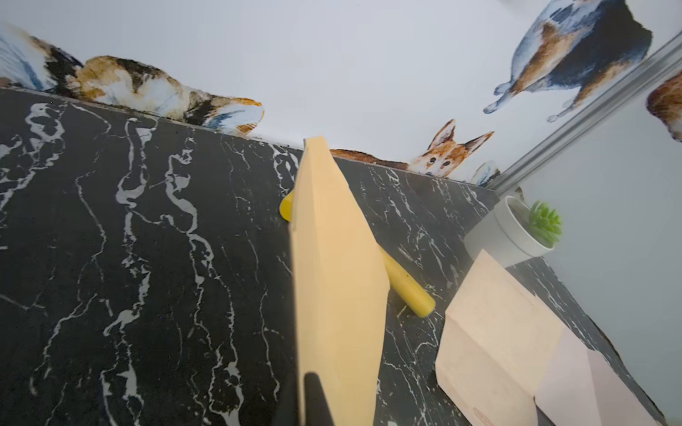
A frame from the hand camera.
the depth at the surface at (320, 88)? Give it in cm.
Roughly 39.3 centimetres.
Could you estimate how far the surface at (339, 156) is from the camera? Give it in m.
Roughly 0.506 metres.
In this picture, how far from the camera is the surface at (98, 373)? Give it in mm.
Roughly 163 millimetres.
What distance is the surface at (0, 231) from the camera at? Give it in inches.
Roughly 6.7 inches.
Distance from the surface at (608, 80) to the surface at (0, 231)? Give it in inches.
Roughly 34.6 inches.
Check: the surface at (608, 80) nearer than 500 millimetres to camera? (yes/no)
No.
